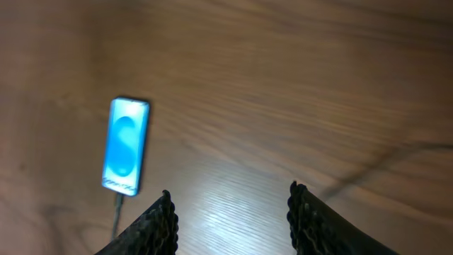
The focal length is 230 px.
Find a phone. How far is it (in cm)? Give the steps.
Pixel: (129, 109)
Opposite edges: (118, 191), (131, 98)
Apparent span = √((131 - 118)² + (191 - 98)²) = 94 px
Actual span ≈ 15.9 cm
Depth = focal length · actual span / apparent span = 230 · 15.9 / 94 = 38.9 cm
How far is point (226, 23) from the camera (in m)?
0.331
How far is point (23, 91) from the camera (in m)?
0.472
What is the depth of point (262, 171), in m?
0.317
